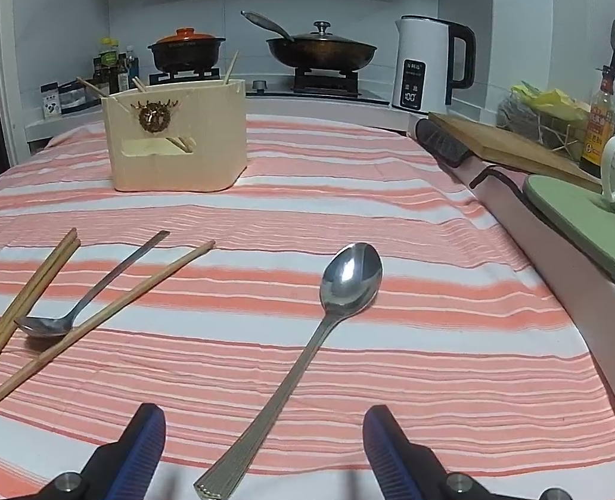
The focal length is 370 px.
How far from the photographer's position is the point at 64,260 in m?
0.275

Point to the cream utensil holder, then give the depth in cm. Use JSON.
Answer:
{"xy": [180, 136], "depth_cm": 38.7}

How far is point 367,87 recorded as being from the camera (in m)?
1.303

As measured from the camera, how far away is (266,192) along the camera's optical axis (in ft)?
1.334

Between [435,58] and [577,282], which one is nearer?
[577,282]

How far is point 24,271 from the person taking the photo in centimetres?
26.0

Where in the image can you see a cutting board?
[500, 142]

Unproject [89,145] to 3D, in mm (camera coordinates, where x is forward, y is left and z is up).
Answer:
(671, 458, 246)

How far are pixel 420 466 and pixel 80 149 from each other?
2.622ft

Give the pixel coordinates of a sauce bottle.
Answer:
[599, 124]

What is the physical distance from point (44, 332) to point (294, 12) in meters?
1.385

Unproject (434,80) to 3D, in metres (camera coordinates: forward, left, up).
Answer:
(0.752, -0.300, 0.401)

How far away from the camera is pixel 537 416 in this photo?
0.164m

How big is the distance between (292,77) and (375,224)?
3.743 ft

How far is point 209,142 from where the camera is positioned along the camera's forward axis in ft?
1.291

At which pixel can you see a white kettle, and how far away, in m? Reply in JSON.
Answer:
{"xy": [426, 61], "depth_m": 0.736}

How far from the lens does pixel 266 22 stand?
766 mm

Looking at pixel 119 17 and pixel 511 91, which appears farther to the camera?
pixel 119 17

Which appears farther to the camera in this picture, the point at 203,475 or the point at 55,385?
the point at 55,385

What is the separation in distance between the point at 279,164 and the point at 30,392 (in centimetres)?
42.6

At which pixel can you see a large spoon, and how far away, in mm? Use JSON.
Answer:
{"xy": [317, 339], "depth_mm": 215}

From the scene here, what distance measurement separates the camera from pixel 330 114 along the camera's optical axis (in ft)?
2.650
